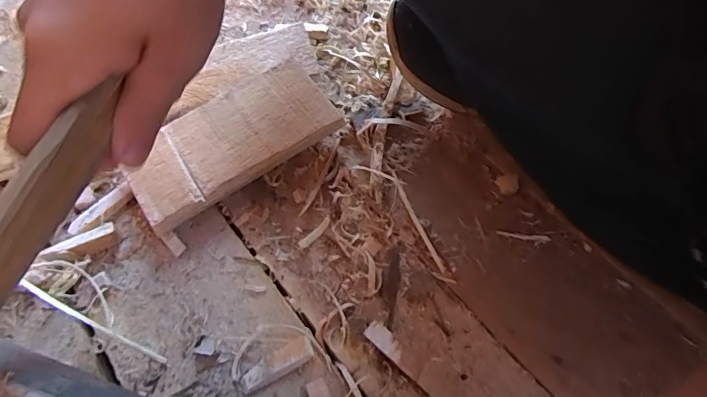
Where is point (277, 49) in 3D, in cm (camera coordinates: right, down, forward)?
(-5.3, -10.6, 32.9)

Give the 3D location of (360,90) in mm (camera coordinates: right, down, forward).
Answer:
(6, -78, 332)

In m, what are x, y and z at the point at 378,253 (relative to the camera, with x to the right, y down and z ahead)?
(0.015, 0.032, 0.274)

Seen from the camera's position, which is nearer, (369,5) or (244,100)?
(244,100)

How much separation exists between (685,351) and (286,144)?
249 mm

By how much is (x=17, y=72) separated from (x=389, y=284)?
32.8 centimetres

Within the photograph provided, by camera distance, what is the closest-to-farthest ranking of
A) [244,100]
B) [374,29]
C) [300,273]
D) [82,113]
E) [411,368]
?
[82,113] → [411,368] → [300,273] → [244,100] → [374,29]

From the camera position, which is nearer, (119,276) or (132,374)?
(132,374)

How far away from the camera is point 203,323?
0.837ft

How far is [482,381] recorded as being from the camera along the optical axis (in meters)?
0.24

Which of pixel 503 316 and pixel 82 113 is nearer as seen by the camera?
pixel 82 113

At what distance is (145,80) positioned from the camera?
19.3cm

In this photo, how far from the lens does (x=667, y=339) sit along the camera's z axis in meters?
0.25

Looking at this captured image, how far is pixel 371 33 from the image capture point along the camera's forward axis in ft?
1.18

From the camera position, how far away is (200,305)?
261 mm

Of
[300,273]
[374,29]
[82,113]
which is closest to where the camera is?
[82,113]

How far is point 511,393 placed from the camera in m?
0.24

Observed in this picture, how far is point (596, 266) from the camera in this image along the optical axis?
0.27 meters

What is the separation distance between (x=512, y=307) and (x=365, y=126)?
14.1 cm

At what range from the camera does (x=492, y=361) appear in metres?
0.24

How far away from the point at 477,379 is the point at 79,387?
177 millimetres

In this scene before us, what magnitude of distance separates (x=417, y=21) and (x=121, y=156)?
7.45 inches
